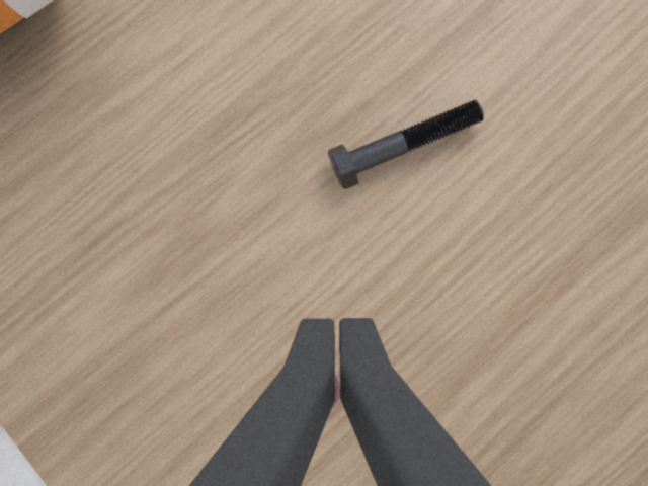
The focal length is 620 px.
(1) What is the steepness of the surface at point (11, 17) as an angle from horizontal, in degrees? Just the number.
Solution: 74
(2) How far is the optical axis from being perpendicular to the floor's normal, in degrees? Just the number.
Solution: 82
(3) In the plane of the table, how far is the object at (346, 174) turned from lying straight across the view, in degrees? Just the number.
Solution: 23
